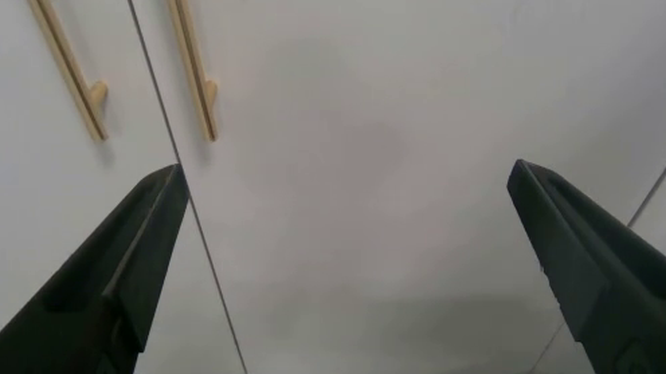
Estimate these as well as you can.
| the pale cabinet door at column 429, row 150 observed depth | 31.8 cm |
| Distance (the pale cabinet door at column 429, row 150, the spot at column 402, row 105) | 4.6 cm |
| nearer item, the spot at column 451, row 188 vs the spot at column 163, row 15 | The spot at column 163, row 15 |
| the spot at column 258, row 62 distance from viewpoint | 26.3 cm |
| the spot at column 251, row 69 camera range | 26.5 cm |
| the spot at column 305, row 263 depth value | 41.5 cm |
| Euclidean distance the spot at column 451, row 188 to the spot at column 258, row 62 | 18.0 cm |
